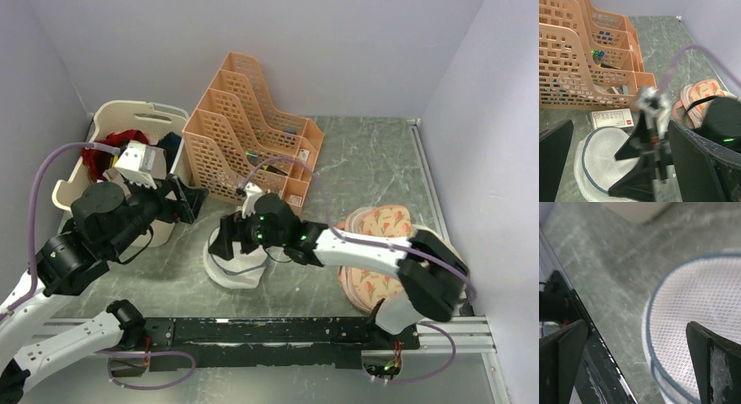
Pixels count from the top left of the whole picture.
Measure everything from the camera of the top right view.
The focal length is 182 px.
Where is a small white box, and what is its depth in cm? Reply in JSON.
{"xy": [612, 119], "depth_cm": 48.8}
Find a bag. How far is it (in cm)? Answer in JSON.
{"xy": [617, 166], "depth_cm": 42.4}
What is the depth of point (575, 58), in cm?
32.9
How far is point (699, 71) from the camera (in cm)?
75.9
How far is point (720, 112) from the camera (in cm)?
22.4
